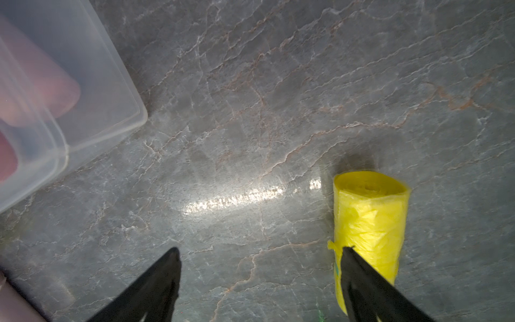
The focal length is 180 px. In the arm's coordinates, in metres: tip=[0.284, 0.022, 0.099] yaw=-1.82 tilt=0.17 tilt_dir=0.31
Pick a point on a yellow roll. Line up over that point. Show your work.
Yellow roll: at (371, 217)
Spot straight below the gripper: (267, 181)
Offset right in the image ≈ 0.074 m
Offset up in the image ≈ 0.002 m
Image right, in the arm's axes = (cos(yaw), sin(yaw)) = (cos(-1.82), sin(-1.82)) = (-0.247, -0.969)
Image up, in the arm's axes = (-sin(yaw), cos(yaw)) = (0.969, -0.247)
Move = offset right × image right + offset up × image up = 0.074 × (-0.247, -0.969) + 0.002 × (0.969, -0.247) = (-0.016, -0.072) m
Goal = tip + move = (0.284, 0.022) + (-0.016, -0.072) = (0.268, -0.050) m
Distance to move = √((-0.016)² + (-0.072)²) = 0.074 m
Lined up to begin with (within 0.02 m)? 0.074 ≥ 0.02, so no
